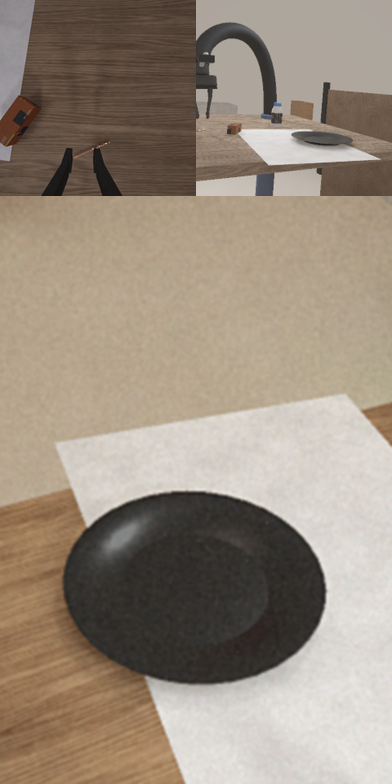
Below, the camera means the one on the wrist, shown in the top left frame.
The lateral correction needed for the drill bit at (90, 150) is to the right.
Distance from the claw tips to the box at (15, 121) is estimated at 10 cm.
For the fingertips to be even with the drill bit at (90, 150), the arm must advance 4 cm.
